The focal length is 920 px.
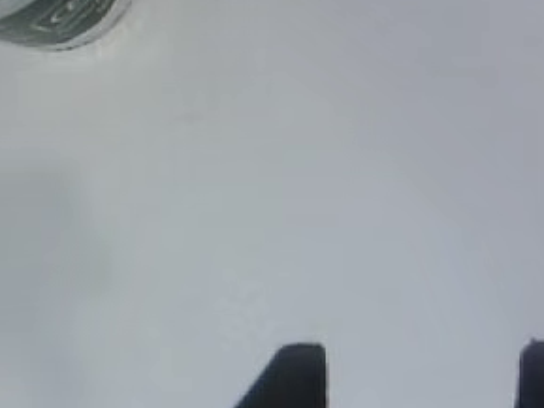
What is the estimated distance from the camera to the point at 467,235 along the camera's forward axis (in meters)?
0.34

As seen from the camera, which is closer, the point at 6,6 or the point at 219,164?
the point at 6,6

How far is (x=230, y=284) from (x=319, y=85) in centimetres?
8.2

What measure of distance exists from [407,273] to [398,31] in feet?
0.30

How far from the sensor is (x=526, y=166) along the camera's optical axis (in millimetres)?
339

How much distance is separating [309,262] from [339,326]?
27 millimetres

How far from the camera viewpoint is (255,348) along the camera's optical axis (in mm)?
357

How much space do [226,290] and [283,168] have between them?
5.1 centimetres

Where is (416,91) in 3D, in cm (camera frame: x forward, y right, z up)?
(34.2, 5.4, 4.2)

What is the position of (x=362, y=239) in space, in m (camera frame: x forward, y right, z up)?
(0.349, 0.034, -0.014)

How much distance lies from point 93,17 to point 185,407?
14.8 cm

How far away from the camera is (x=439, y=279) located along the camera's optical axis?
34.6 cm

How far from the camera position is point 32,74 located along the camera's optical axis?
0.36 meters

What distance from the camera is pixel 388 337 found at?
13.80 inches

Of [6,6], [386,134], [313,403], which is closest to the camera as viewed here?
[313,403]

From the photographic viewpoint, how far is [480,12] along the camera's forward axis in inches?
13.25

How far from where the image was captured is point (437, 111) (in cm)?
34.1

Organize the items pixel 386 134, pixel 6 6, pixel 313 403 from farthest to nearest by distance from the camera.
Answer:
1. pixel 386 134
2. pixel 6 6
3. pixel 313 403

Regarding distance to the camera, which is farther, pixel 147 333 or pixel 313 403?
pixel 147 333

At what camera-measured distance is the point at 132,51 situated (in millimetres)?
353

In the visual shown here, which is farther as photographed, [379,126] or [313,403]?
[379,126]

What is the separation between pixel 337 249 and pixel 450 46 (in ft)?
0.29

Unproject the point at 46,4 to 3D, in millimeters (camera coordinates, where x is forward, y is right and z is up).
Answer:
(281, -65, 58)
